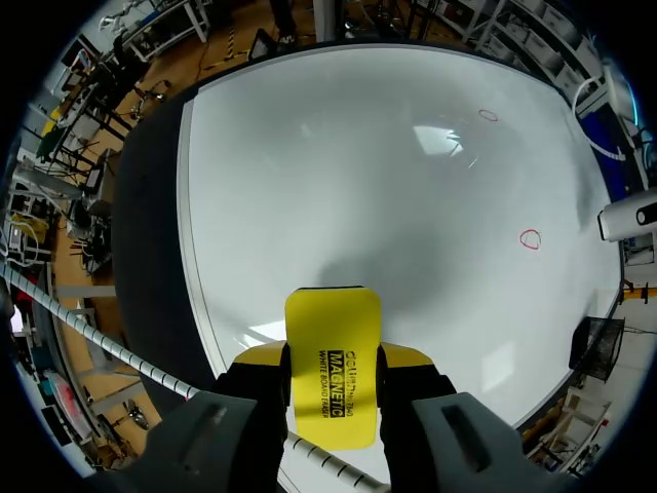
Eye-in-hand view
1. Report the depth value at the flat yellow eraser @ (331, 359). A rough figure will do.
Depth: 4 inches.
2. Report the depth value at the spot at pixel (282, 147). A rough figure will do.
Depth: 7 inches.
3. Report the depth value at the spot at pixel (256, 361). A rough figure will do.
Depth: 3 inches.
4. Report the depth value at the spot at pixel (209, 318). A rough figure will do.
Depth: 6 inches.
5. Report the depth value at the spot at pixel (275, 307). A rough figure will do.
Depth: 6 inches.
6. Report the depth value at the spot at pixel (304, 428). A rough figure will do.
Depth: 3 inches.
